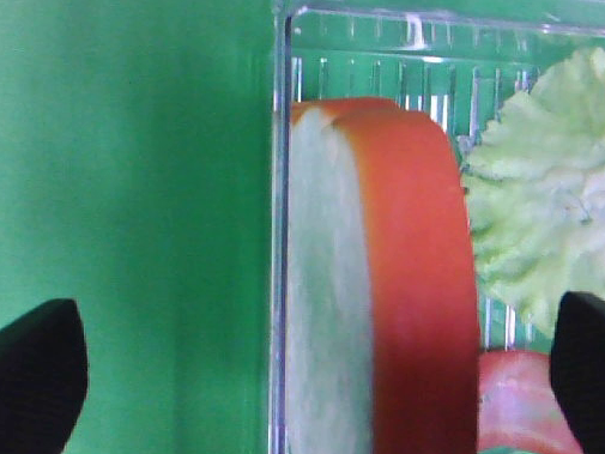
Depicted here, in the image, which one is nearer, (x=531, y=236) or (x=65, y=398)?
(x=65, y=398)

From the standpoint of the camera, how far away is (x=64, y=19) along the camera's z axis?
7.83 inches

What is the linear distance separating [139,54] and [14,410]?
0.462 feet

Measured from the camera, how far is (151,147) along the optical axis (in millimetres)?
212

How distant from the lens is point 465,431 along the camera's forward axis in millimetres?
101

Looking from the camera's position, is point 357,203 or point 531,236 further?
point 531,236

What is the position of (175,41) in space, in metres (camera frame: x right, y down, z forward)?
(-0.045, -0.066, 0.209)

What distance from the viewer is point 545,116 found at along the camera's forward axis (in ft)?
0.767

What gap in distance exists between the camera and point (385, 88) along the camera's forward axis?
23.2 cm

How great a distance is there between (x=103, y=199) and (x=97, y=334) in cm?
4.8

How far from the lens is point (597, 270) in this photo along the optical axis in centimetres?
21.9

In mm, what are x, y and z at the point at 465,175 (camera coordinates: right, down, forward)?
(68, -21, 243)

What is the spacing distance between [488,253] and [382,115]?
0.149 meters

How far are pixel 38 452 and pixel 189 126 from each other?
0.131 m

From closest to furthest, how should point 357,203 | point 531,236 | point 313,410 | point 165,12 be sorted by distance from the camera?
point 357,203, point 313,410, point 165,12, point 531,236

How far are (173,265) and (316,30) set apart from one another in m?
0.102

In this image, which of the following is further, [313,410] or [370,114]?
[313,410]

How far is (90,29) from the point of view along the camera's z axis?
201mm

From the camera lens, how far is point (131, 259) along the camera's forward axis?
0.216 meters

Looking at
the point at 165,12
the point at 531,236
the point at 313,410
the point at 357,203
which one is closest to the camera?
the point at 357,203

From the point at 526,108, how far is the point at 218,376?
0.162 m

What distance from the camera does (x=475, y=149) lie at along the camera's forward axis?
24.3 centimetres

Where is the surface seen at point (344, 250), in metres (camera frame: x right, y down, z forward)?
(0.008, 0.005, 0.115)
